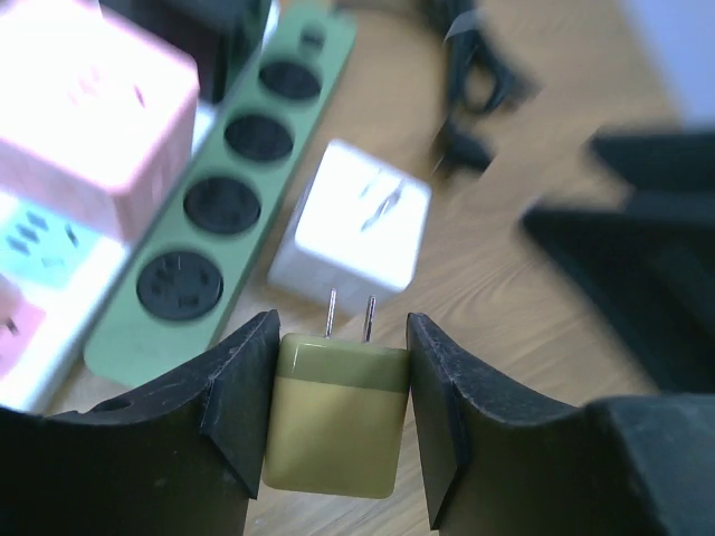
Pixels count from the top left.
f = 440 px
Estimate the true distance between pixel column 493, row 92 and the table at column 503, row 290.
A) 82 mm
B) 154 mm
B) 154 mm
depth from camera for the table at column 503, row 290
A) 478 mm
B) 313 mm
B) 313 mm
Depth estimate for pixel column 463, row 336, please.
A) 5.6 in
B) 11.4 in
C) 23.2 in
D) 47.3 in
B) 11.4 in
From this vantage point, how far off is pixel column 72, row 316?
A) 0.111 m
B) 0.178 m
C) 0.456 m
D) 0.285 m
B) 0.178 m
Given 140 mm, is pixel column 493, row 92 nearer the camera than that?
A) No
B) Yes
A) No
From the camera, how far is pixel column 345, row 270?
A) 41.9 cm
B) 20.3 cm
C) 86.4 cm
B) 20.3 cm
